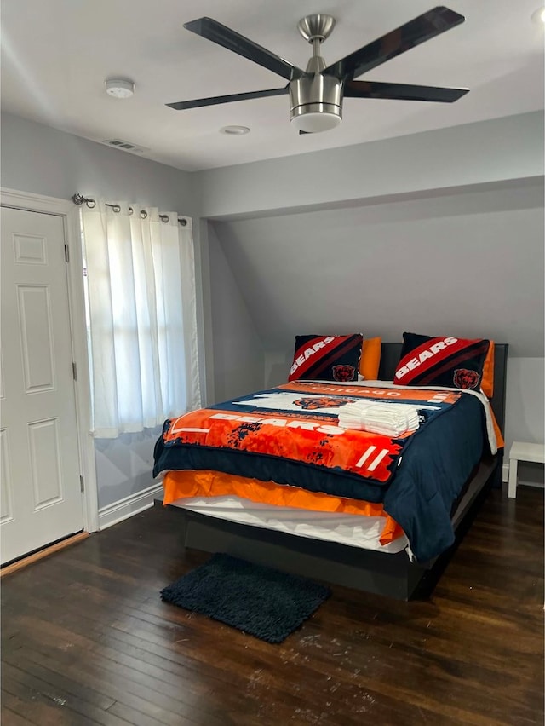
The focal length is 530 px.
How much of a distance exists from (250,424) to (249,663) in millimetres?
1090

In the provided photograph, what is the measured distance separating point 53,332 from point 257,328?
2.31 meters

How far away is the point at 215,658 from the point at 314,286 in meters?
3.00

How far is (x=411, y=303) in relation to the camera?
4.16 metres

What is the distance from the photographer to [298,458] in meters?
2.49

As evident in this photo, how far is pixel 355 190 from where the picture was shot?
11.7 feet

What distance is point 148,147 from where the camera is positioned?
3492 mm

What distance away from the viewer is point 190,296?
403 cm

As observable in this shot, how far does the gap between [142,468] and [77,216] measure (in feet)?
5.72

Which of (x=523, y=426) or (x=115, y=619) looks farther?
(x=523, y=426)

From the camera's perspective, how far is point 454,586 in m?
2.59

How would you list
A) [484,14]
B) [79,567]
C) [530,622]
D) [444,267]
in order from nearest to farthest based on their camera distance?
[484,14] < [530,622] < [79,567] < [444,267]

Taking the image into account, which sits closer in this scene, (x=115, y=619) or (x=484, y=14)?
(x=484, y=14)

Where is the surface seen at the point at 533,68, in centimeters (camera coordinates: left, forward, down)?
(-119, 242, -134)

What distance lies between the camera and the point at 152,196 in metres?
3.80

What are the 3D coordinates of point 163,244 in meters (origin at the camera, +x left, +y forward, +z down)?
(0.77, 3.78, -0.84)

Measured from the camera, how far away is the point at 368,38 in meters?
2.12

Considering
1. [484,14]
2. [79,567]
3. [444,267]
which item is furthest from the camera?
[444,267]

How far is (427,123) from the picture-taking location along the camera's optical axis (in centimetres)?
314

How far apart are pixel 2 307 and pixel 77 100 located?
1131 mm

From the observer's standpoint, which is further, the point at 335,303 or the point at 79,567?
the point at 335,303

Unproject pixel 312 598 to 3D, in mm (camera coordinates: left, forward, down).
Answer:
(-185, 2477, 1099)

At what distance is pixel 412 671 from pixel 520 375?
104 inches
